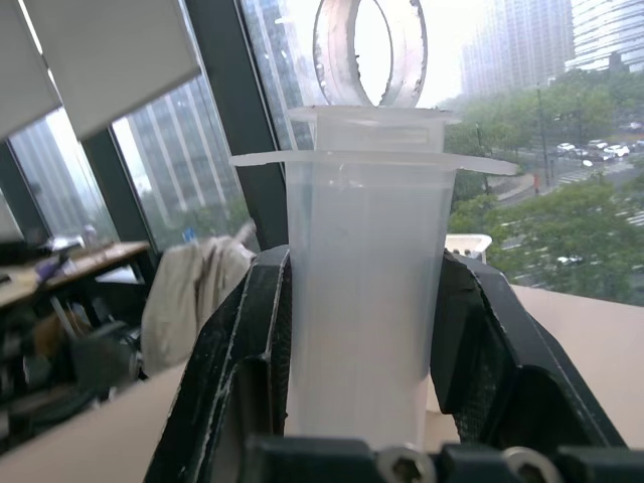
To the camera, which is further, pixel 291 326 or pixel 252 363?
pixel 291 326

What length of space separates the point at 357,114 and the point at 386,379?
58mm

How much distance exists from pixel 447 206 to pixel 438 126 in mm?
17

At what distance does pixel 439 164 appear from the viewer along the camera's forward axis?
7.7 centimetres

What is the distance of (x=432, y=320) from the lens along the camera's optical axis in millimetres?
85

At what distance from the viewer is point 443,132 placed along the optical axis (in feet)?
0.268

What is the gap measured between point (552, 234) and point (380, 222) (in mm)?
980

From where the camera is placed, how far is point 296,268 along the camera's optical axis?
87 millimetres

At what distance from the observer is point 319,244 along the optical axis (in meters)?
0.082

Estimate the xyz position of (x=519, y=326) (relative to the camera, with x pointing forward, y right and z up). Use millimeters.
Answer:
(64, 33, -14)

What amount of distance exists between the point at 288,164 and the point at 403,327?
0.042 metres

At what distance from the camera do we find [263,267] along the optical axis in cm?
8.4

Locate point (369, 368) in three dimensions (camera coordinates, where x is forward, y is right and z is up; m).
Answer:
(0.089, 0.011, -0.029)

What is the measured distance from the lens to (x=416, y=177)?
3.03 inches

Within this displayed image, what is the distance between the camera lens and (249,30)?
1.235m

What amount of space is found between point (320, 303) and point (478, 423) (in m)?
0.037

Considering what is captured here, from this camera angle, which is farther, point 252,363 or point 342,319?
point 342,319

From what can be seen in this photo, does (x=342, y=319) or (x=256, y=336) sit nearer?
(x=256, y=336)

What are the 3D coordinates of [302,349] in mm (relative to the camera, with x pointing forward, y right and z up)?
(88, -4, -24)

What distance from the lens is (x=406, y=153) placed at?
0.077 meters
